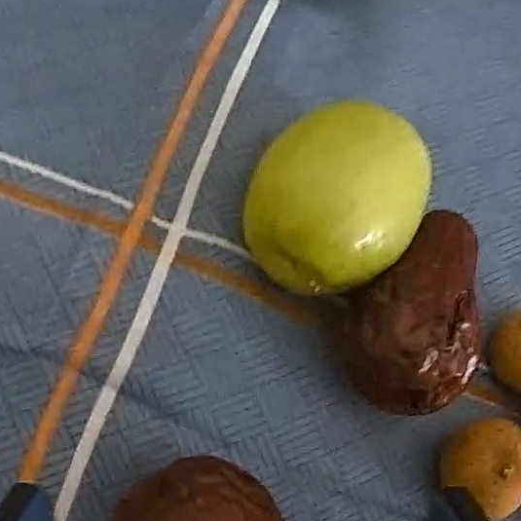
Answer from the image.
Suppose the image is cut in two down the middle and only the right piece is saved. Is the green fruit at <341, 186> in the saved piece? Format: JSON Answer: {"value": "yes"}
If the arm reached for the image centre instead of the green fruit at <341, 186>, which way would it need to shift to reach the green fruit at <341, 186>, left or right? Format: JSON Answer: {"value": "right"}
